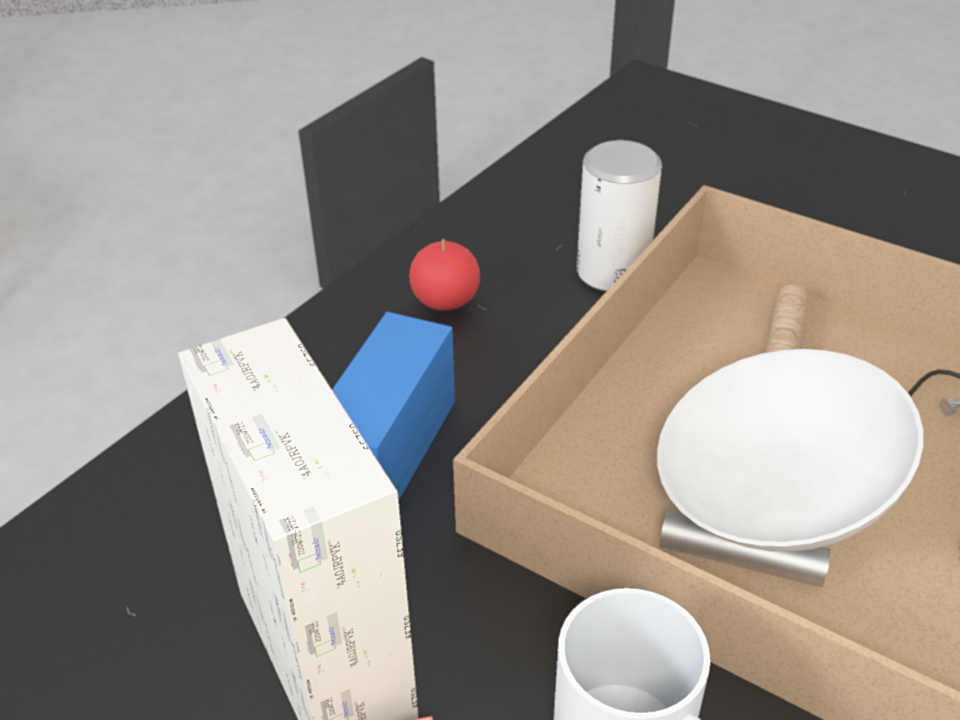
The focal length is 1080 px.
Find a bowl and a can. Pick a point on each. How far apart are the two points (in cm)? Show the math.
Bowl: at (790, 449), depth: about 76.5 cm
Can: at (616, 210), depth: about 91.3 cm
Difference across the image: about 21.7 cm
Depth difference = 91.3 - 76.5 = 14.8 cm
Distance = sqrt(difference across the image^2 + depth difference^2) = sqrt(21.7^2 + 14.8^2) = 26.3 cm
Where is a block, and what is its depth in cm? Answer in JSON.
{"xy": [400, 392], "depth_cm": 76.5}
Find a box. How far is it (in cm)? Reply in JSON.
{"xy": [306, 525], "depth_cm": 49.5}
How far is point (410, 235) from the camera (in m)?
1.046
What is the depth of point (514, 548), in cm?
74.0
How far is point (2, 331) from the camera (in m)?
2.381
